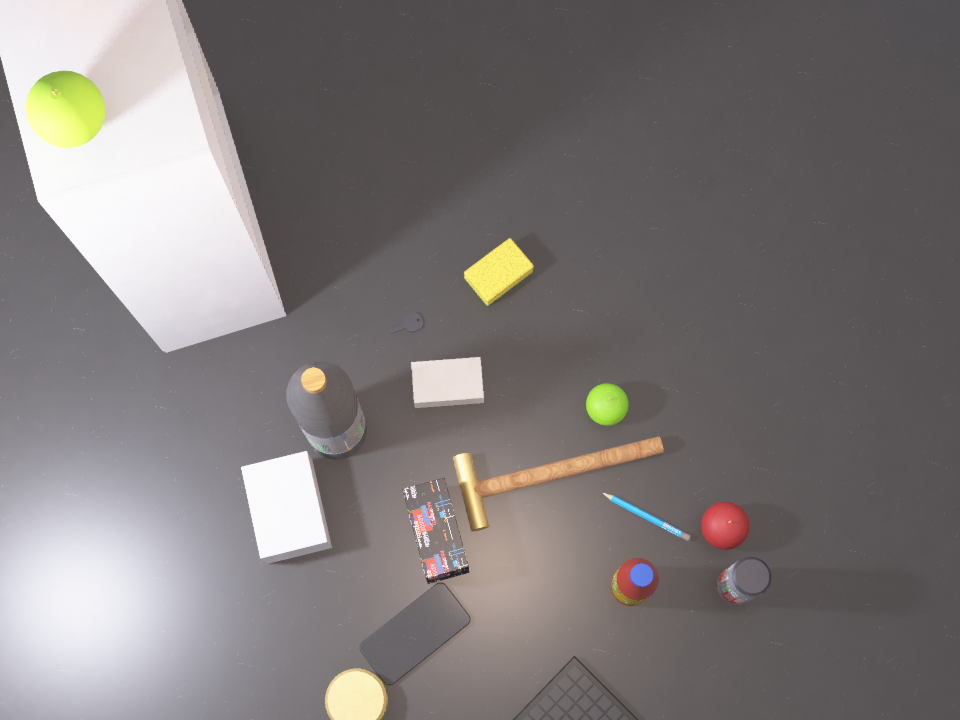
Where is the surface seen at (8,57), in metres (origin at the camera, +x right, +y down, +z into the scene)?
(-0.517, -0.332, 1.553)

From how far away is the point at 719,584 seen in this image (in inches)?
78.50

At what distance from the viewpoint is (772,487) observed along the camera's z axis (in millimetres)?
2057

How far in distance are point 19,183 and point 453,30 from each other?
71.4 centimetres

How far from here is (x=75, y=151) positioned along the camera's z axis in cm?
152.5

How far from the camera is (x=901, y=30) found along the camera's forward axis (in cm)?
224.3

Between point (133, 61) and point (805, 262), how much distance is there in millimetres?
1070

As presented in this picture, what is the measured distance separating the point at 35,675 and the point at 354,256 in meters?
0.757

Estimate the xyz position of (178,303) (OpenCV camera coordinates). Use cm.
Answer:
(-41.0, -7.7, 192.8)

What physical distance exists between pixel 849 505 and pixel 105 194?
3.744 ft

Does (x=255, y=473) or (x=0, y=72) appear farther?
(x=0, y=72)

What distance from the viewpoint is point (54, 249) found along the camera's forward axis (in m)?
2.149

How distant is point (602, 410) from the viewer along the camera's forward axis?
203.2 cm

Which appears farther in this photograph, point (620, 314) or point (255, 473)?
point (620, 314)

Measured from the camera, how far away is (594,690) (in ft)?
6.456

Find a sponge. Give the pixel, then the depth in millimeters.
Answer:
(498, 272), 2106 millimeters

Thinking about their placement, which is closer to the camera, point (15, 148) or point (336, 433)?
point (336, 433)

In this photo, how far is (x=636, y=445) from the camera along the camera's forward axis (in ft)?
6.721

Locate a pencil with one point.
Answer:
(648, 517)
